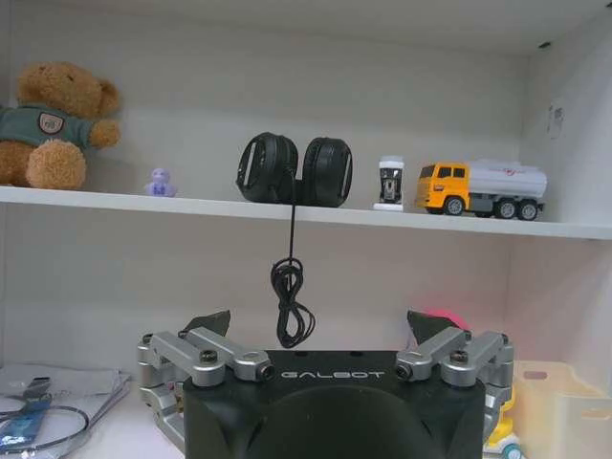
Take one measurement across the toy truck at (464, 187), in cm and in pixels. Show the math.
Actual size: about 20.2 cm
Edges: (417, 184), (544, 193)
Apparent size = sqrt((544 - 417)^2 + (193 - 184)^2) = 127 px
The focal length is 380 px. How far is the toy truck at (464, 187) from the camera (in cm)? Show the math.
Distance = focal length * actual size / apparent size = 380 * 20.2 / 127 = 60.4 cm
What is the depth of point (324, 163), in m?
0.49
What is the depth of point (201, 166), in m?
0.69
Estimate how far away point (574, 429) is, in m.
0.48
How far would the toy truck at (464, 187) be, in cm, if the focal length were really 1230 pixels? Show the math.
Distance = focal length * actual size / apparent size = 1230 * 20.2 / 127 = 195.6 cm
